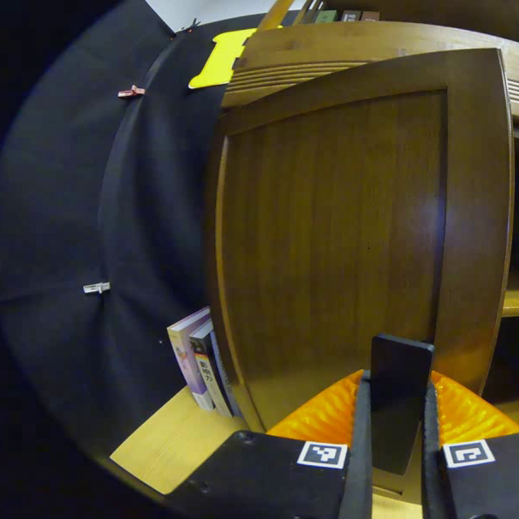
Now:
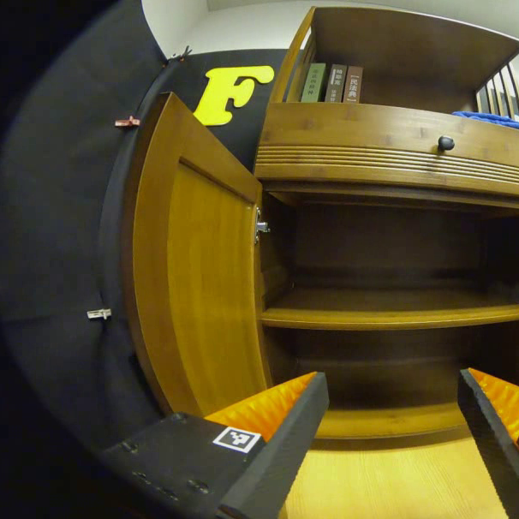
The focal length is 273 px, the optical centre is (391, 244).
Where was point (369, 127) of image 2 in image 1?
[377, 41]
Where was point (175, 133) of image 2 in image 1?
moved
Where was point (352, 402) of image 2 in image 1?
hidden
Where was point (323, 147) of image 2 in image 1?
[314, 64]
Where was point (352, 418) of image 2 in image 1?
hidden
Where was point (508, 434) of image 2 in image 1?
on the gripper
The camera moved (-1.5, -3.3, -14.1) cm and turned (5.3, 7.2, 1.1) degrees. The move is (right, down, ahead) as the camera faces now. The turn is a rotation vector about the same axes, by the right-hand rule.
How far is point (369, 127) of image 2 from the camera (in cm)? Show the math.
In image 1: (377, 41)
Lens distortion: too large to triangulate
Depth by eye ≈ 38.6 cm
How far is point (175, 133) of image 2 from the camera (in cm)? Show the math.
In image 1: it moved, so can't triangulate
Depth by eye ≈ 10.2 cm
